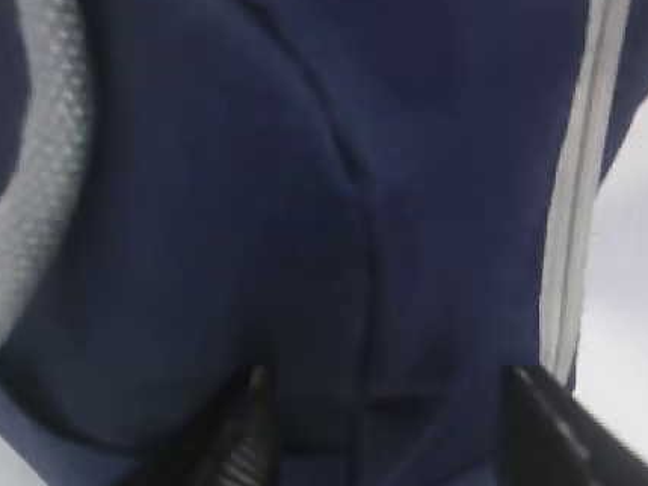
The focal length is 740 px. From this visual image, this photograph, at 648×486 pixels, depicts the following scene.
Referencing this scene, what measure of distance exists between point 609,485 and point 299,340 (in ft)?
0.166

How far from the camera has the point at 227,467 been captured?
3.50 inches

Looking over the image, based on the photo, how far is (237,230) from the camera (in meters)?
0.109

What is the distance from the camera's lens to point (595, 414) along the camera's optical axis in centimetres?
31.5

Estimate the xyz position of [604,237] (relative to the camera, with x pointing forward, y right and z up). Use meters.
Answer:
(0.373, 0.144, 0.003)

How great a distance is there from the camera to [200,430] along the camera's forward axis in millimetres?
95

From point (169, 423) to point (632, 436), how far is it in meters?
0.243

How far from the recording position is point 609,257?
0.366 meters

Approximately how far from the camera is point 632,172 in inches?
15.87

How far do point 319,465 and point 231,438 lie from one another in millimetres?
37

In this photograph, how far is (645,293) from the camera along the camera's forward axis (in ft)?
1.165

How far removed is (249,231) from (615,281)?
29.3 centimetres

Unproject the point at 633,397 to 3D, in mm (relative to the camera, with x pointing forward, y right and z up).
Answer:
(322, 136, -68)

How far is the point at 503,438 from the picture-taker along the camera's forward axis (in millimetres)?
113

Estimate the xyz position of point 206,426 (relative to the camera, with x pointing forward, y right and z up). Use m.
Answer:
(0.096, -0.015, -0.023)

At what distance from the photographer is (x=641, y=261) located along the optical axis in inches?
14.44
